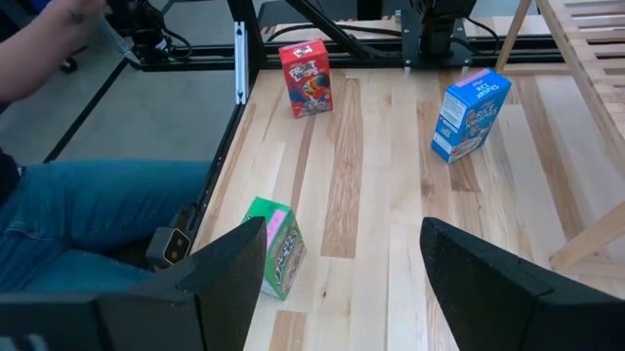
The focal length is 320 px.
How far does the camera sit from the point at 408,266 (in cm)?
40.8

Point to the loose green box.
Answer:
(273, 244)

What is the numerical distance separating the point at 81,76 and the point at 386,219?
2.793 m

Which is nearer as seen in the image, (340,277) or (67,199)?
(340,277)

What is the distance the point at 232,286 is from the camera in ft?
0.243

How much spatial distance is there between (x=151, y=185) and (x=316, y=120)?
0.349 meters

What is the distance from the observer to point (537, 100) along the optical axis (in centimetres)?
55.2

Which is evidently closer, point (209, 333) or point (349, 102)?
point (209, 333)

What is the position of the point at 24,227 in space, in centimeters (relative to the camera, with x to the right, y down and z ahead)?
(-50.4, 8.5, 54.3)

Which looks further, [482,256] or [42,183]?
[42,183]

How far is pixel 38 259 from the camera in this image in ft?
1.789

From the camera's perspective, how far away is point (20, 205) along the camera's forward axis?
21.88 inches

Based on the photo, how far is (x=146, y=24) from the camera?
0.661 meters

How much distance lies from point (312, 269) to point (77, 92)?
8.531 ft

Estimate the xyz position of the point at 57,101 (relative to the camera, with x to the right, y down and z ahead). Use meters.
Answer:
(-1.817, -0.543, 2.200)

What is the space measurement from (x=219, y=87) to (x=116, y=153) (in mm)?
736

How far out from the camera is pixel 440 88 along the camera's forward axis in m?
0.600

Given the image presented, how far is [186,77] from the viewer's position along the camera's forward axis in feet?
7.159
